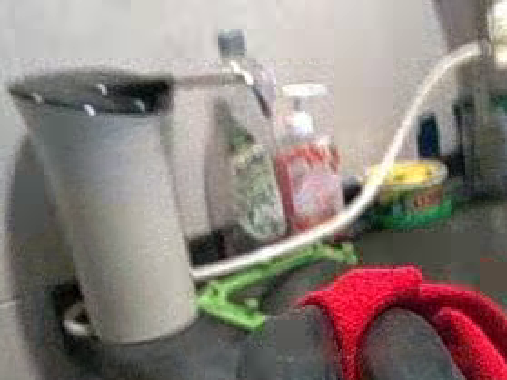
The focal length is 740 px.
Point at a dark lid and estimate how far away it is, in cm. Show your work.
Position in the image: (44, 88)
Endpoints: (9, 92), (171, 92)
Apparent size = 171 − 9 = 162 px
True size ≈ 14.1 cm
Distance from the camera = focal length × true size / apparent size = 740 × 14.1 / 162 = 64.4 cm
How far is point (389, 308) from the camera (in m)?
0.095
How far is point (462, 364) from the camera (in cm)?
9.5
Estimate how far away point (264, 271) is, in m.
0.797
